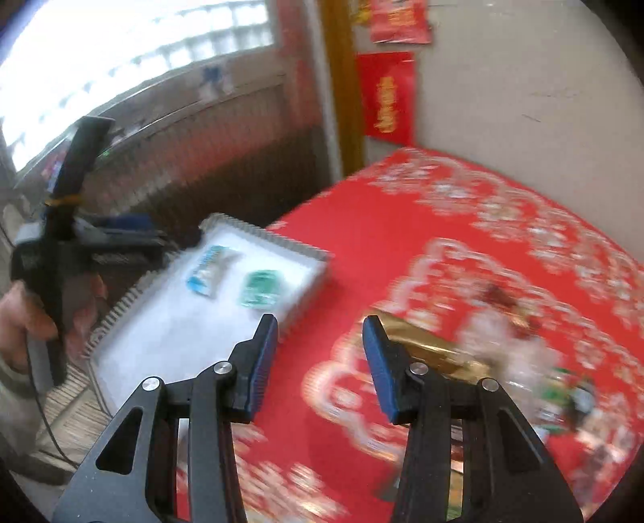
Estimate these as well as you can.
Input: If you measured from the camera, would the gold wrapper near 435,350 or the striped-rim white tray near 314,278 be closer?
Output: the gold wrapper
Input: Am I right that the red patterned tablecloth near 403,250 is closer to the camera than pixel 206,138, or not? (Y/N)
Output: Y
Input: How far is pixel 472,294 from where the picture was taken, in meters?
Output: 0.252 m
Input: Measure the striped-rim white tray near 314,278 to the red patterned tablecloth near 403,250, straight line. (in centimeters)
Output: 13.3 cm
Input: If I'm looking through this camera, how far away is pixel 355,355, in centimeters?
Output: 23.0 cm
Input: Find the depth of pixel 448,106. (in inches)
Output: 17.1 in
